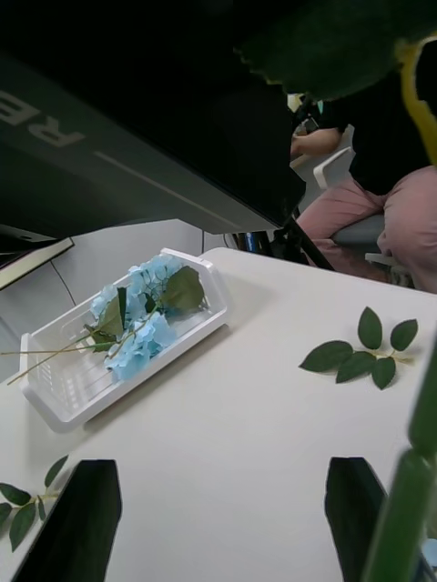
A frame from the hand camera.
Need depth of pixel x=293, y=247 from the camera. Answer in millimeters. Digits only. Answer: 1035
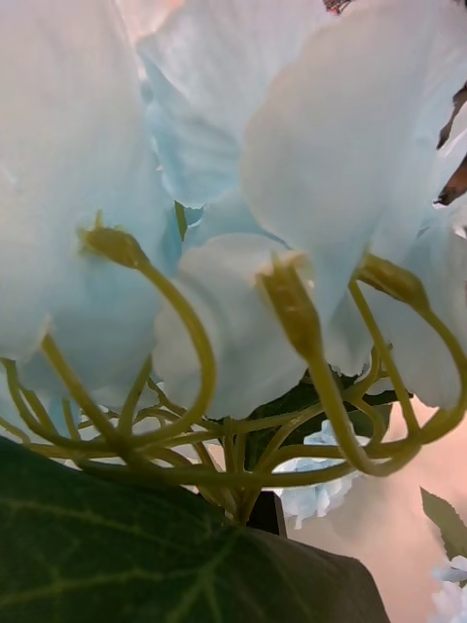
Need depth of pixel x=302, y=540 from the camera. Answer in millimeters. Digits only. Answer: 396
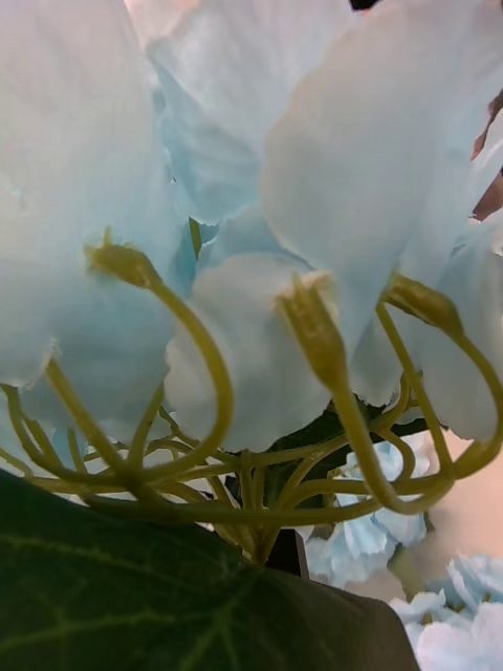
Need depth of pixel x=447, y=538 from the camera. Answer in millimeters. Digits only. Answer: 344
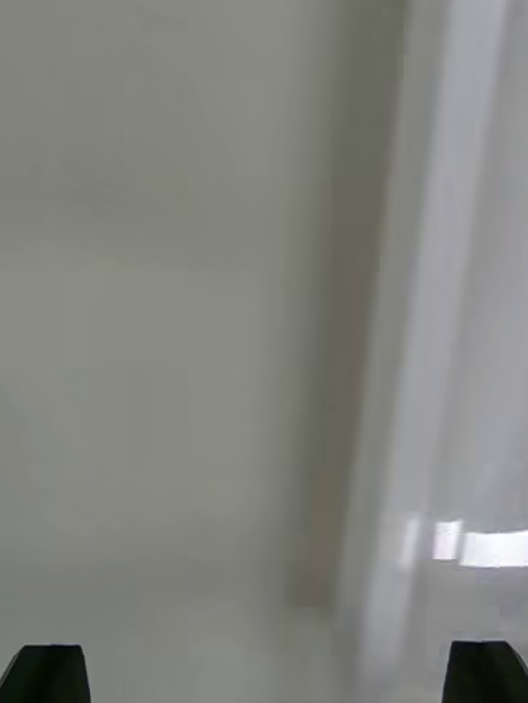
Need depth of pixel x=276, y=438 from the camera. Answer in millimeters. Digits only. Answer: 194
